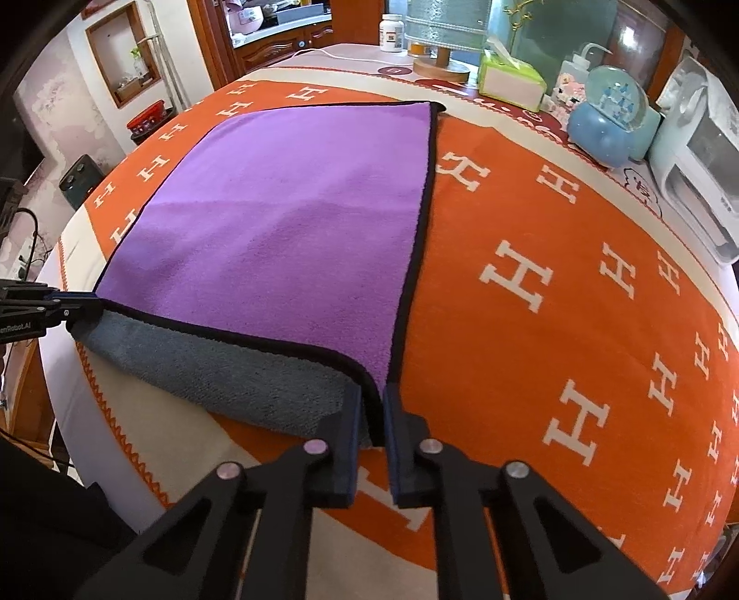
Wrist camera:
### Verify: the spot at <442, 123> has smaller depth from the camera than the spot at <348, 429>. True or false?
false

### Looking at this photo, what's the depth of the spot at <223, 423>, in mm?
142mm

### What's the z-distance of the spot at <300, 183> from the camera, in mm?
209mm

